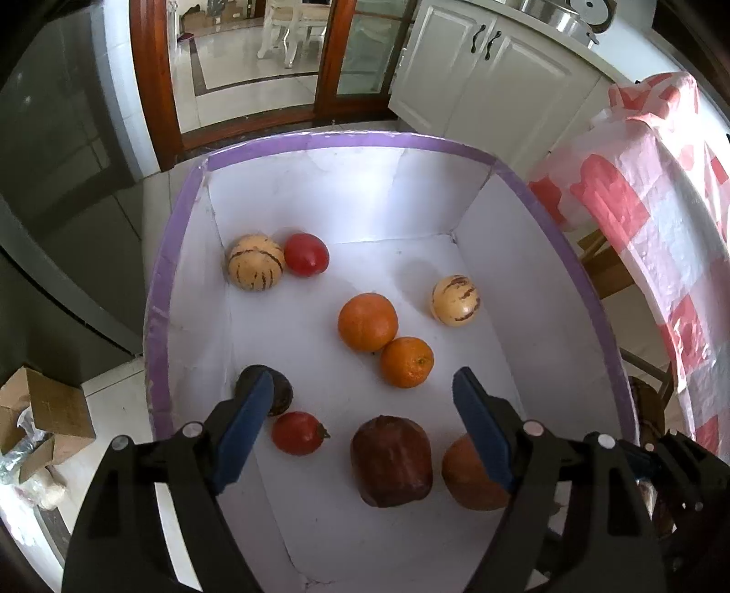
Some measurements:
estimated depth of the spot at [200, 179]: 14 cm
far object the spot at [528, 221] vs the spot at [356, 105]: The spot at [356, 105]
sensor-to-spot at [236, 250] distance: 20 cm
